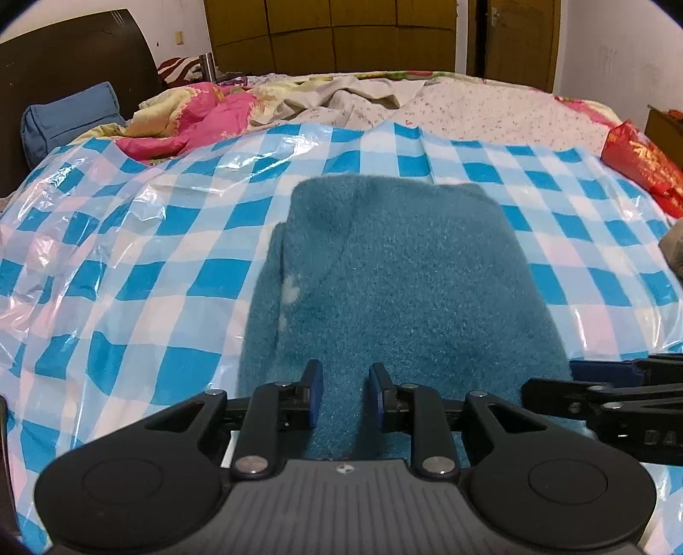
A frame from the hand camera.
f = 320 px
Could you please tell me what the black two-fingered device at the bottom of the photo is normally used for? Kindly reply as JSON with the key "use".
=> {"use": "gripping and picking up objects"}
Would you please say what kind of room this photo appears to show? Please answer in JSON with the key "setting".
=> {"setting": "bedroom"}
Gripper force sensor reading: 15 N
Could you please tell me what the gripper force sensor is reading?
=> It reads 15 N.
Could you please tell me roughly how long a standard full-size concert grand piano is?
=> A concert grand piano is typically about 2.7 metres (9 feet) long.
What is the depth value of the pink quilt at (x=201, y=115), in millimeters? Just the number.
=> 601
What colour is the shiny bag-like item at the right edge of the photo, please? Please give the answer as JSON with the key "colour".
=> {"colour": "red"}
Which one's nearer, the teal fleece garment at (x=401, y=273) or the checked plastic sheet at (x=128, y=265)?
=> teal fleece garment
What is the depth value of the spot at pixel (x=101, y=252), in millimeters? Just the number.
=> 318
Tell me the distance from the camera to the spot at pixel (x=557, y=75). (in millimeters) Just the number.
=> 1818
